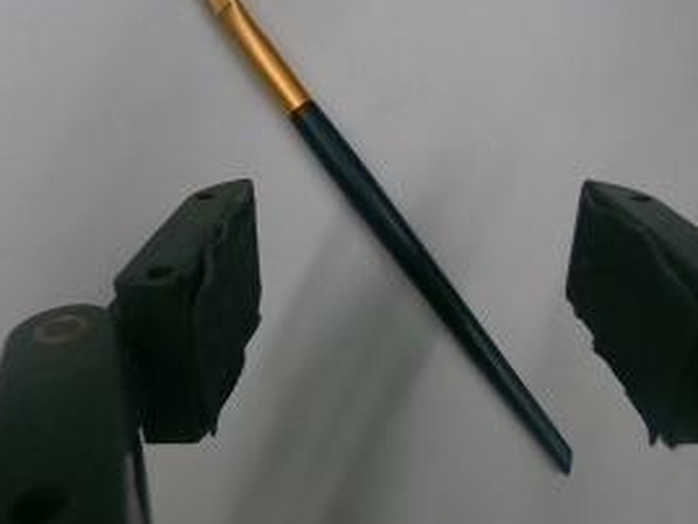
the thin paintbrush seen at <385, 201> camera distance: 14 cm
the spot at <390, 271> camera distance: 14 cm
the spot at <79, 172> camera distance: 14 cm
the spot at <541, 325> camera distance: 14 cm
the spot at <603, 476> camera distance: 14 cm
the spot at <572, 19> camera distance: 15 cm
